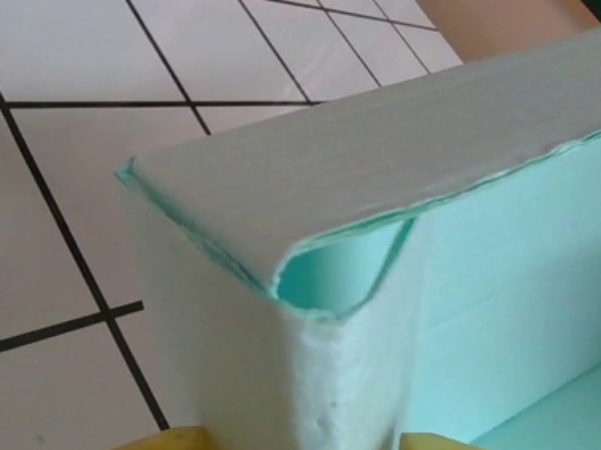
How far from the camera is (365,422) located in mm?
74

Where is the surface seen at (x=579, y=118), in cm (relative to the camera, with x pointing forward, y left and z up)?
(8.4, -3.7, 1.4)

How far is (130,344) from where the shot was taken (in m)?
0.22

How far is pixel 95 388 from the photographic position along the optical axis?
20.7cm

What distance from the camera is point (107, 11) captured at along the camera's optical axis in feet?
1.09

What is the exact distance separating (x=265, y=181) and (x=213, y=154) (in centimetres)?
1.1

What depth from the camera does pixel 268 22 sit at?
0.43 meters

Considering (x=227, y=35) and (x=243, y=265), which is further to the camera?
(x=227, y=35)

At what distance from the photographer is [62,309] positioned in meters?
0.22

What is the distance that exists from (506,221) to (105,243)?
6.36 inches

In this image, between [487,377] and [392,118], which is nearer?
[392,118]

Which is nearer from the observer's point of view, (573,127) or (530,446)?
(573,127)

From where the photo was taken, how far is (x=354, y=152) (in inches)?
3.03

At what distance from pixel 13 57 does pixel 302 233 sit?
256 mm

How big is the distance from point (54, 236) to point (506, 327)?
164mm

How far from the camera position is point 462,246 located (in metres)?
0.13

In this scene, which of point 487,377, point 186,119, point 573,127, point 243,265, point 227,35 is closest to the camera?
point 243,265

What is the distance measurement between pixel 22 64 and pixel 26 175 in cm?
6.3

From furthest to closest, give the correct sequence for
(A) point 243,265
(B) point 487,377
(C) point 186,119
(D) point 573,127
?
1. (C) point 186,119
2. (B) point 487,377
3. (D) point 573,127
4. (A) point 243,265

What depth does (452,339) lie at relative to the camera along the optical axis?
0.465 ft

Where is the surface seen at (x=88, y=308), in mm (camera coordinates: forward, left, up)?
(223, 76, -30)

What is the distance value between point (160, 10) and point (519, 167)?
1.087 ft

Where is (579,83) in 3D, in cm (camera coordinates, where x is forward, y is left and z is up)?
(9.6, -4.3, 2.2)
